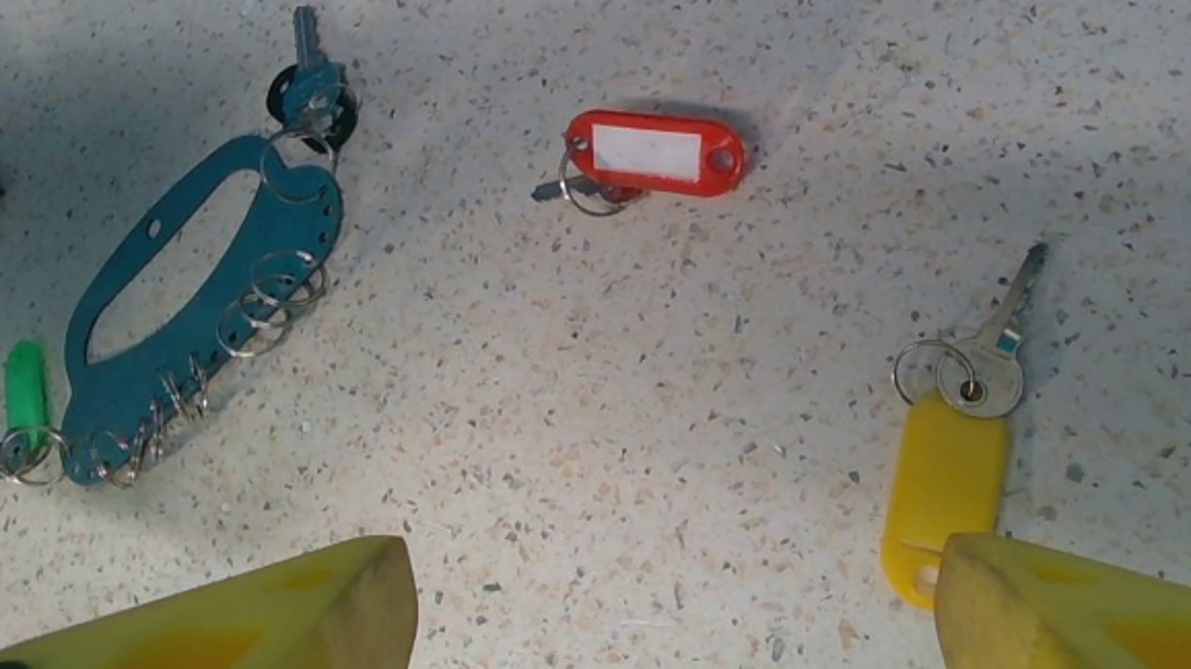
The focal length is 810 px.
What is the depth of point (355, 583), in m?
0.079
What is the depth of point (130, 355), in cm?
29.7
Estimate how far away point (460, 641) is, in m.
0.219
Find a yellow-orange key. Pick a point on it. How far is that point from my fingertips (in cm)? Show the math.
Where the fingertips would meet: pixel (674, 577), depth ≈ 9.3 cm
Yellow-orange key: pixel (950, 476), depth ≈ 17.7 cm
Ahead = object depth − fingertip depth = 17.7 − 9.3 = 8.4 cm
Right of the fingertips ≈ 6.2 cm
Down from the fingertips ≈ 0.9 cm
Total distance = √(ahead² + right² + down²) = √(8.4² + 6.2² + 0.9²) = 10.5 cm
